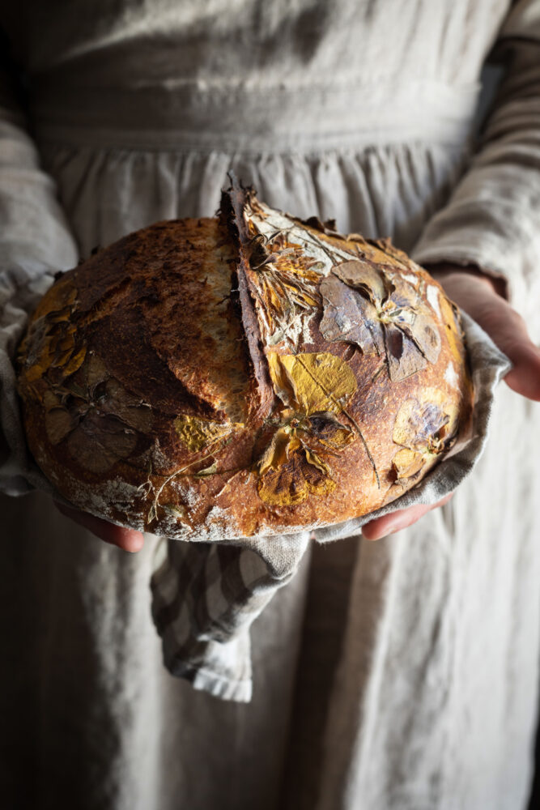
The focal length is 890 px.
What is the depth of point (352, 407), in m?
0.44
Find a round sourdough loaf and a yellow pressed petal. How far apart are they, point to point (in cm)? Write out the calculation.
Round sourdough loaf: pixel (242, 375), depth: about 43.3 cm
Yellow pressed petal: pixel (312, 381), depth: about 43.9 cm
Gap in the image plane: about 3.5 cm
Depth gap = 43.9 - 43.3 = 0.6 cm
Straight-line distance = sqrt(gap in the image plane^2 + depth gap^2) = sqrt(3.5^2 + 0.6^2) = 3.6 cm
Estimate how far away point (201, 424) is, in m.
0.43
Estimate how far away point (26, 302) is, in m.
0.54
